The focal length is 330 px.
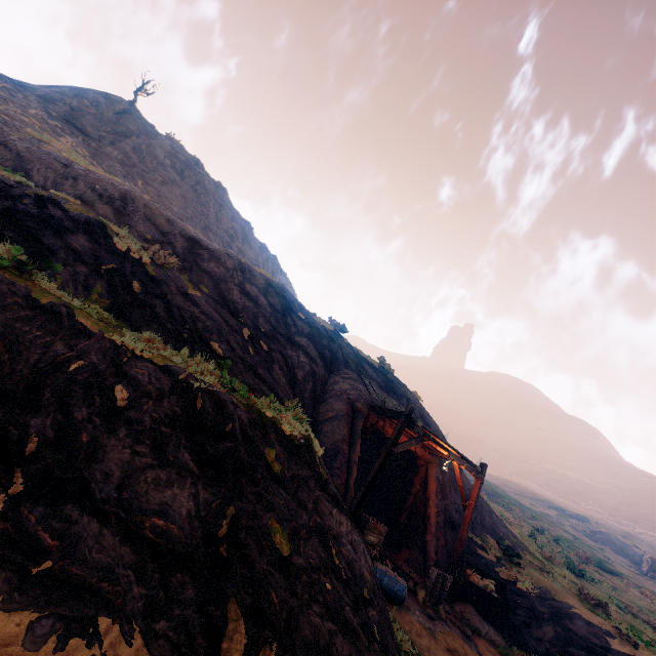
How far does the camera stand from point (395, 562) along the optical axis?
1216 centimetres

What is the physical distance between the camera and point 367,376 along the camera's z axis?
16375 mm

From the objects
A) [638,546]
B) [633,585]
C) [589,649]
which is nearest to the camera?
[589,649]

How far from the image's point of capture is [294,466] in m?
5.73

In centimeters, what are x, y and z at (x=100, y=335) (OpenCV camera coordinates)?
(-371, 13, 536)

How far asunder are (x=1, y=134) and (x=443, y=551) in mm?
22633

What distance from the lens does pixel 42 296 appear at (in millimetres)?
5230

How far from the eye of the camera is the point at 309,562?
14.6 feet

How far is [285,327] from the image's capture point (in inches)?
535

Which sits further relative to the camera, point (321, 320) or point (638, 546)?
point (638, 546)

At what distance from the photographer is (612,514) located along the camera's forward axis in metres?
75.6

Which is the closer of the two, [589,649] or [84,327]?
[84,327]

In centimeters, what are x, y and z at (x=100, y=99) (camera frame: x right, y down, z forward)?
(-2038, -2047, 2944)

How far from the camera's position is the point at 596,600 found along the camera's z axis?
13477mm

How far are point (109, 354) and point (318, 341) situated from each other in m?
9.48

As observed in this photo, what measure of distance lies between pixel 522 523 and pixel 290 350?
33.2 m

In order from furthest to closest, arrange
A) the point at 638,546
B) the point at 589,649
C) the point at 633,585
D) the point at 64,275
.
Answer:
the point at 638,546 → the point at 633,585 → the point at 589,649 → the point at 64,275

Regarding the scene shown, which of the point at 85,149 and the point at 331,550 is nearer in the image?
the point at 331,550

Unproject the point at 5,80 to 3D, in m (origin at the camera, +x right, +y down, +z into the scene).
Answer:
(-21.64, -16.61, 22.02)

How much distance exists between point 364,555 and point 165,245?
12.1 m

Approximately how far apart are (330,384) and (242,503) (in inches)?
342

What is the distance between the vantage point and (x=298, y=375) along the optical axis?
1201 centimetres

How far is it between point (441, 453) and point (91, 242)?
1450 cm
